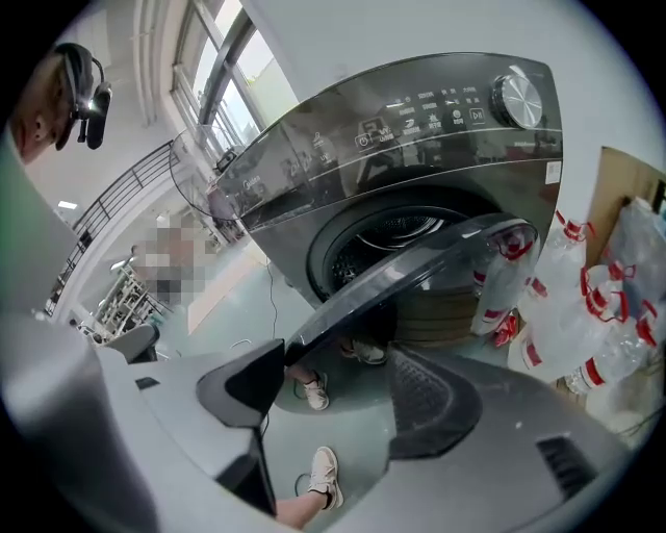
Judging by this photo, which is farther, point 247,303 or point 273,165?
point 247,303

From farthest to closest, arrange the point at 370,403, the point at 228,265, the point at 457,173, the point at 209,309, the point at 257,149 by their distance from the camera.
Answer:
the point at 228,265
the point at 209,309
the point at 370,403
the point at 257,149
the point at 457,173

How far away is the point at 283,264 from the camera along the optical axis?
37.5cm

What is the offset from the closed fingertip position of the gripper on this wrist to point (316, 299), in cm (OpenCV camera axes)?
(-4.4, 5.1, 33.4)

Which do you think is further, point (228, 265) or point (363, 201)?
point (228, 265)

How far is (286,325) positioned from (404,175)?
1.067 m

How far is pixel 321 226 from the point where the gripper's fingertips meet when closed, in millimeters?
196

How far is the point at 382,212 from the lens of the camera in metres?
0.224

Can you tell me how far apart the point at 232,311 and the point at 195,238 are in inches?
167.36

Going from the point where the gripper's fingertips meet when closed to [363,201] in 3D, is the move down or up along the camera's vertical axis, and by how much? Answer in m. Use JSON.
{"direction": "up", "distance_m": 0.141}

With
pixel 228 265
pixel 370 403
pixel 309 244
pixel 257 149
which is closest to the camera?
pixel 257 149

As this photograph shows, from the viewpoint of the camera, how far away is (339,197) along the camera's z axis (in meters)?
0.217

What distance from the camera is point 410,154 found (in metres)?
0.152

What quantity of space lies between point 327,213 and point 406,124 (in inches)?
6.44

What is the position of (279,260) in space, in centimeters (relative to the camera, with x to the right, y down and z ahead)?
(-13.4, -0.6, 37.0)

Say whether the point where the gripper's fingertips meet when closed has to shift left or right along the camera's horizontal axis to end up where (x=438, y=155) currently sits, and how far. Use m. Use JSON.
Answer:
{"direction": "right", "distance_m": 0.129}

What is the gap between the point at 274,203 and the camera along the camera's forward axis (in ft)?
0.844

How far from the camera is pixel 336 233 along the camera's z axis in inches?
10.74

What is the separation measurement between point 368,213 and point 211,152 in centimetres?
417.1

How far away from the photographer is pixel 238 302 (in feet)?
4.818

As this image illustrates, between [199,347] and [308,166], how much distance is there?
1872mm

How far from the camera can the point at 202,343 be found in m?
1.180

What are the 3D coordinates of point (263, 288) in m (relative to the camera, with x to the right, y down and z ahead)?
(-0.697, 0.255, 1.457)

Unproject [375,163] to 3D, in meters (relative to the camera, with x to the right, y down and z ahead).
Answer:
(0.050, -0.123, 0.173)

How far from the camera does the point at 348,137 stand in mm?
159

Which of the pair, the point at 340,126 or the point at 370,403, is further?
the point at 370,403

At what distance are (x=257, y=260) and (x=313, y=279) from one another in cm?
197.6
